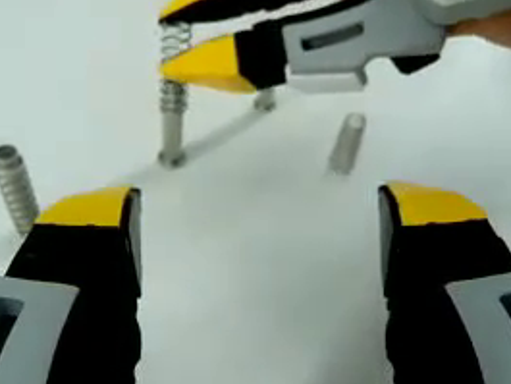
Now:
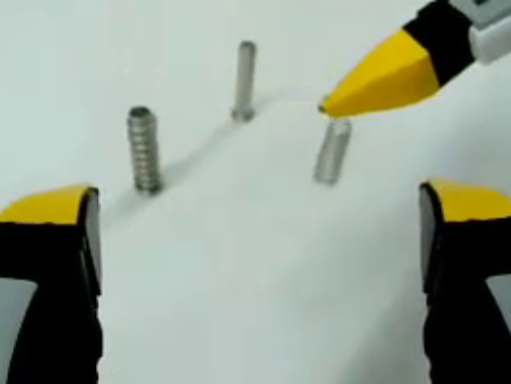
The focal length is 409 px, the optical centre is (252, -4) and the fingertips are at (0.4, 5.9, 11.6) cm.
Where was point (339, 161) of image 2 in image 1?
[354, 152]
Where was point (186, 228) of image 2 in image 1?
[207, 202]
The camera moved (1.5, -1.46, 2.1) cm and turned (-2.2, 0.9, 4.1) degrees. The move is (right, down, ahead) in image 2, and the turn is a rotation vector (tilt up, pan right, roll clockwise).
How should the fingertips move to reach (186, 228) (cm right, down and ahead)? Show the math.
Match in image 1: (207, 202)
Lens distortion: too large to triangulate
Depth ≈ 19.1 cm
Right of the camera ≈ -3.5 cm
Down from the camera ≈ 12.4 cm
Offset = (right, down, depth) - fingertips = (-3.5, 12.4, 19.1) - (0.4, 5.9, 11.6) = (-3.9, 6.5, 7.5) cm
Between the fingers? no
